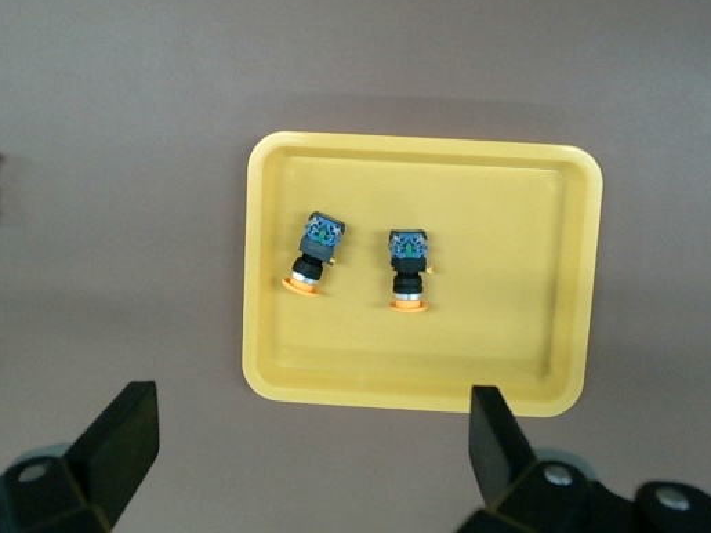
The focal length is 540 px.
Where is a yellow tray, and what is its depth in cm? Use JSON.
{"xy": [507, 209], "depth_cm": 52.9}
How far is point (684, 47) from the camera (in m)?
0.506
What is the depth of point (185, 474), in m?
0.569
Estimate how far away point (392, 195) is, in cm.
53.2
